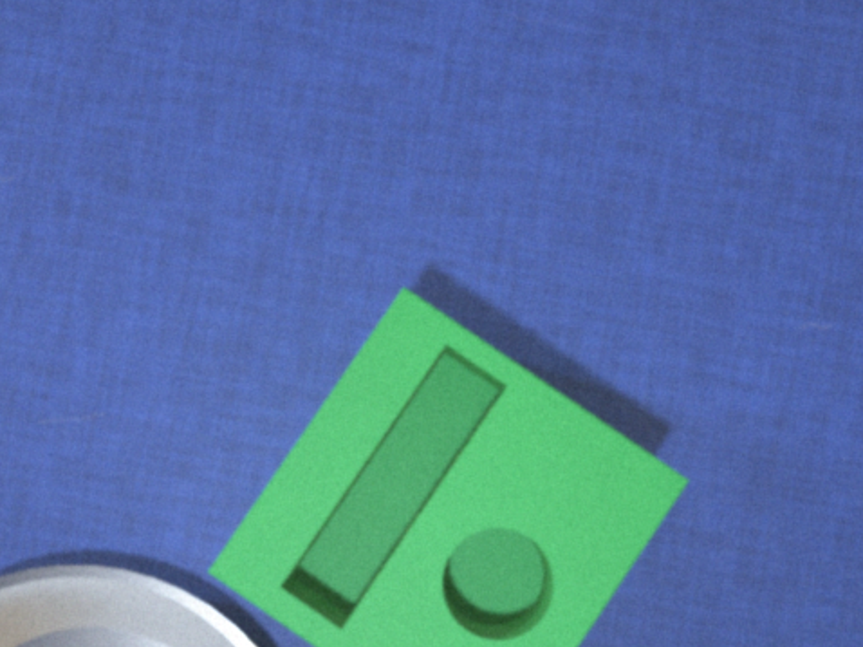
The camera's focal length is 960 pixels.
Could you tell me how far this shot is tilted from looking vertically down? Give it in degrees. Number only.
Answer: 8
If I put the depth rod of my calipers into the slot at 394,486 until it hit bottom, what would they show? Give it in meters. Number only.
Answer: 0.02
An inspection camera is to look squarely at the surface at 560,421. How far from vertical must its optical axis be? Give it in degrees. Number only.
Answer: 0
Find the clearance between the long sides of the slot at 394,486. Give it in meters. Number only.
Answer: 0.02
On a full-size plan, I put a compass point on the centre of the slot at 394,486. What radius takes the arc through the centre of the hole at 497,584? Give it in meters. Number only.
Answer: 0.03
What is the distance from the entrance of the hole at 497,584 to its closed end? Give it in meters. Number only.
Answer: 0.02
